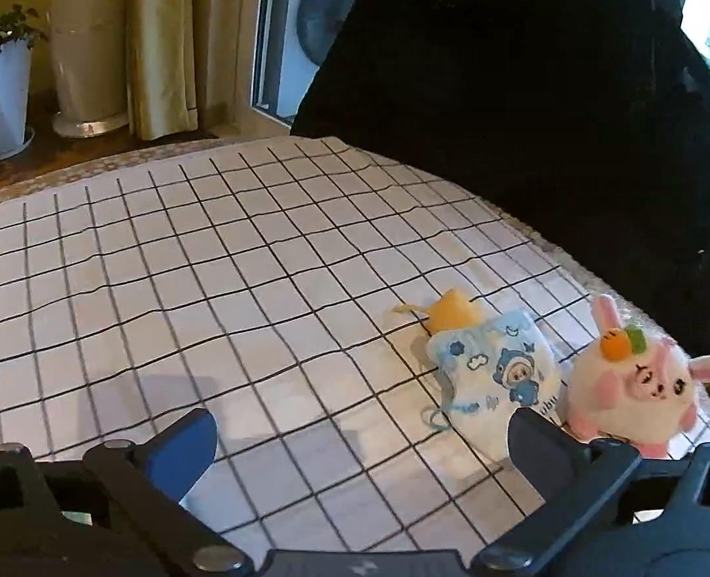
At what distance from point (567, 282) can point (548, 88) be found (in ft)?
0.890

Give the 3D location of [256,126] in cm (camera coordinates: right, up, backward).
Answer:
(-33.2, 54.1, -156.0)

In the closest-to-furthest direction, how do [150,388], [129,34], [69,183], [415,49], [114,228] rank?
[150,388] < [114,228] < [69,183] < [415,49] < [129,34]

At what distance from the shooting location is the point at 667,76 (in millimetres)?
568

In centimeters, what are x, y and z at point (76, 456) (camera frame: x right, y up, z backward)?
(-18.5, -11.0, -27.4)

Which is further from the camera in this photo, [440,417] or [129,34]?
[129,34]

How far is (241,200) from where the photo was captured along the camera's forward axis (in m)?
0.509

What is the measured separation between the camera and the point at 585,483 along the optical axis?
0.247ft

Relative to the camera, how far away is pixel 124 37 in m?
1.342

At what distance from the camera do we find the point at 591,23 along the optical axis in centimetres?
52.8

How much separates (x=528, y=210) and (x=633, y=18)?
0.323m

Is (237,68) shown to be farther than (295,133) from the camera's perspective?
Yes

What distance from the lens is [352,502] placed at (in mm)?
288

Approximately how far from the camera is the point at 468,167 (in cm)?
61.0

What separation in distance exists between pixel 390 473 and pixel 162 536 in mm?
264

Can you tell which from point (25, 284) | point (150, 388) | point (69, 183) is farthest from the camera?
point (69, 183)

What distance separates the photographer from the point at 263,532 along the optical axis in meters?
0.264

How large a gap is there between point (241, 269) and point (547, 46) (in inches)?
19.07

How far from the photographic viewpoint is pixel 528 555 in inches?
2.23

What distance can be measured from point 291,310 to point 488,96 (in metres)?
0.403

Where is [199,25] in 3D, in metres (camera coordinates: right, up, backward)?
(-0.509, 0.857, -1.376)

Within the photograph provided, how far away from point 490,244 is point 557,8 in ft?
1.141

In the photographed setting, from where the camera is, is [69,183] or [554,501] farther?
[69,183]
